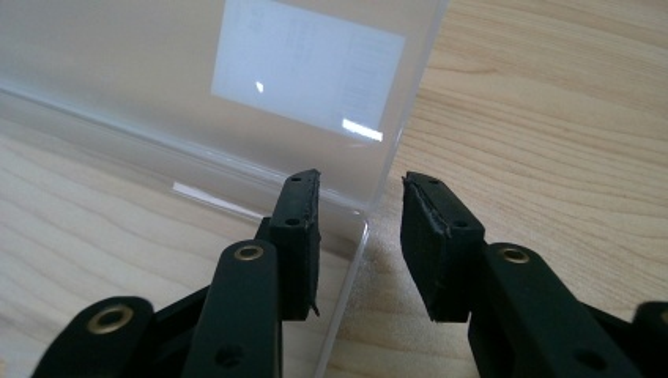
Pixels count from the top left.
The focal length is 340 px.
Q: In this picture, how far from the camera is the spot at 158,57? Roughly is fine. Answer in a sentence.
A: The spot at 158,57 sits 11 cm from the camera.
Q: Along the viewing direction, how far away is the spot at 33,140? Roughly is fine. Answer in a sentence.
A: The camera sees the spot at 33,140 at a depth of 14 cm.
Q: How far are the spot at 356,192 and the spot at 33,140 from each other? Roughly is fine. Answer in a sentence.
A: From the spot at 356,192 to the spot at 33,140 it is 13 cm.
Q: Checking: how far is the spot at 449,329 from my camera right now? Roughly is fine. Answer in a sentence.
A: The estimated depth of the spot at 449,329 from the camera is 11 cm.
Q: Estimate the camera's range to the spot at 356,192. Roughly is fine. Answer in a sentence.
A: From the viewpoint of this photo, the spot at 356,192 is 13 cm away.
